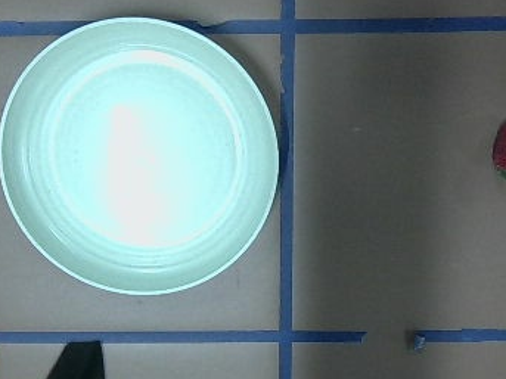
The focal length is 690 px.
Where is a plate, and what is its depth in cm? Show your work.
Pixel: (139, 148)
Edge pixels: (138, 18), (138, 294)
Span in the image = 294 - 18 = 276 px
Actual span ≈ 19.8 cm
Distance = focal length · actual span / span in the image = 690 · 19.8 / 276 = 49.5 cm
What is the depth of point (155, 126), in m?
0.49
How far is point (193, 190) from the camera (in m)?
0.50
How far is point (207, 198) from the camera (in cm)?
50.3
